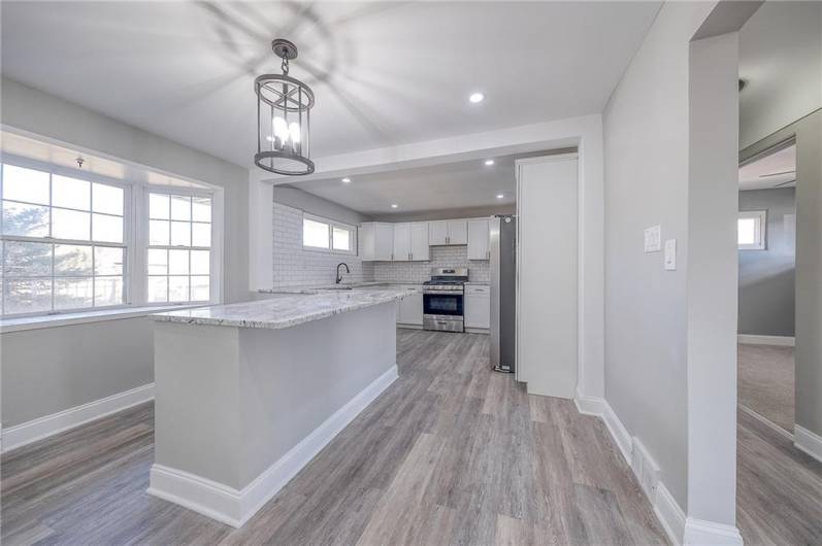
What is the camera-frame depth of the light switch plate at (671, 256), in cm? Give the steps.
Edges: (670, 239), (670, 270)
Physical size parallel to the image plane ~ 14.1 cm
Size in pixels = 270 - 239 = 31 px
Focal length ~ 290 px
Distance from the camera = focal length * physical size / size in pixels = 290 * 14.1 / 31 = 131.9 cm
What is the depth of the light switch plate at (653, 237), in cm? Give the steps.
Edges: (652, 226), (652, 252)
Physical size parallel to the image plane ~ 13.3 cm
Size in pixels = 252 - 226 = 26 px
Distance from the camera = focal length * physical size / size in pixels = 290 * 13.3 / 26 = 148.3 cm
